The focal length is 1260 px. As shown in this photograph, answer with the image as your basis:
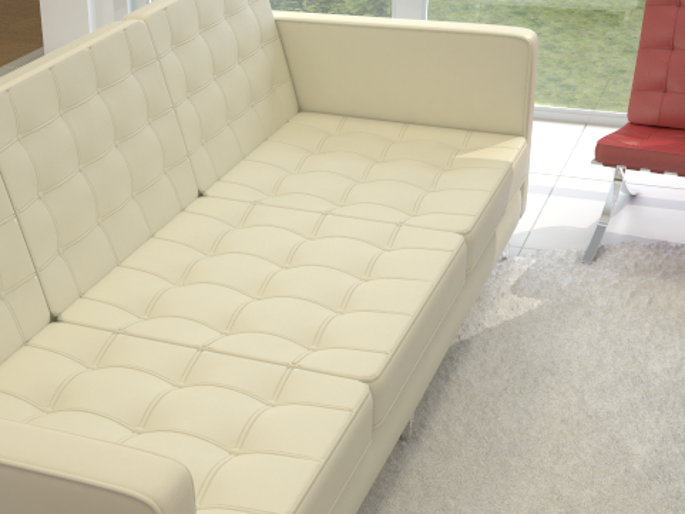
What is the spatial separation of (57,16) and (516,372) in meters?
3.27

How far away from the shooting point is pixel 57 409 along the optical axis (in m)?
2.39

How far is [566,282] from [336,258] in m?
1.14

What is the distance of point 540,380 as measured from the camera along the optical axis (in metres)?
3.38

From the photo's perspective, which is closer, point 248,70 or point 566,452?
point 566,452

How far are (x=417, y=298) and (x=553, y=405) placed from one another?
63cm

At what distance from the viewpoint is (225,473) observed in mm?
2190

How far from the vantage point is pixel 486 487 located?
293cm

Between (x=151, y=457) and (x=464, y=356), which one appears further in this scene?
(x=464, y=356)

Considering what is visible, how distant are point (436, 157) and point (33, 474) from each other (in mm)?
2217

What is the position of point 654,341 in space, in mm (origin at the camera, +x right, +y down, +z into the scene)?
(853, 232, 3592)

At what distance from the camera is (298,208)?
3.30 meters

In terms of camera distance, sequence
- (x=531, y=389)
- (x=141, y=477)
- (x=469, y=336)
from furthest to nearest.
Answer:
(x=469, y=336)
(x=531, y=389)
(x=141, y=477)

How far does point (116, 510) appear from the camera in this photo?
1631mm

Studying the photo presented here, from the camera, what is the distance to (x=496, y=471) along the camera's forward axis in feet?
9.79

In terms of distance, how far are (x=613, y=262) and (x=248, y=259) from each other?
150 cm

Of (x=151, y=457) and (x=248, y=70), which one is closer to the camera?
(x=151, y=457)

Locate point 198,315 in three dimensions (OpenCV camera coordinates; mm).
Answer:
(-314, 128, 2737)

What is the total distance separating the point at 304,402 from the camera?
2.42 m

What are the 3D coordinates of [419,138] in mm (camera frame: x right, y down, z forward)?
(227, -354, 3829)

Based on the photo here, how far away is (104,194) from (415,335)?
0.81 metres

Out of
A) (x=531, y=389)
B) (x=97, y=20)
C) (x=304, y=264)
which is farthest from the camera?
(x=97, y=20)

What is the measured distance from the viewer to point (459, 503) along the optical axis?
2866mm
